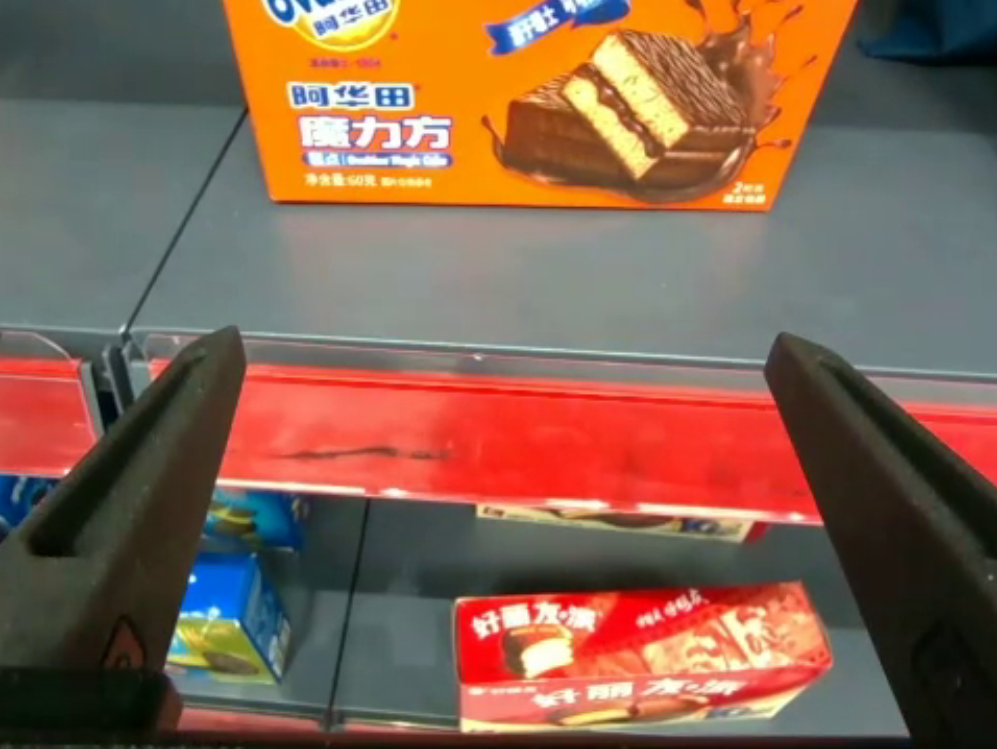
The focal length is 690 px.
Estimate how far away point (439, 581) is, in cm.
56.6
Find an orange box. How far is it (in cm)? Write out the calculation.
Position in the image: (526, 92)
Endpoints: (247, 104), (814, 104)
Size in pixels = 814 - 247 = 567 px
Actual size ≈ 17.4 cm
Depth = focal length · actual size / size in pixels = 690 · 17.4 / 567 = 21.2 cm
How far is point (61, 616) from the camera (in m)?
0.066
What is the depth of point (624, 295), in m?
0.211
